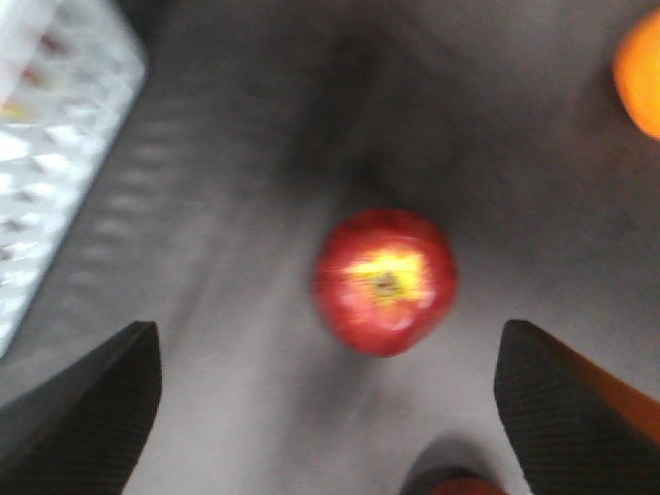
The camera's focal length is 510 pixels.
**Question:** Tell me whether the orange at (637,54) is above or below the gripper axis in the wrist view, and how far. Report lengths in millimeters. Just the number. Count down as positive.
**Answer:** -59

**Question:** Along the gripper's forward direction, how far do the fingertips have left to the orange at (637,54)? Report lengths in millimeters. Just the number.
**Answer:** 206

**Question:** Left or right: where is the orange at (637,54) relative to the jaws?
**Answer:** right

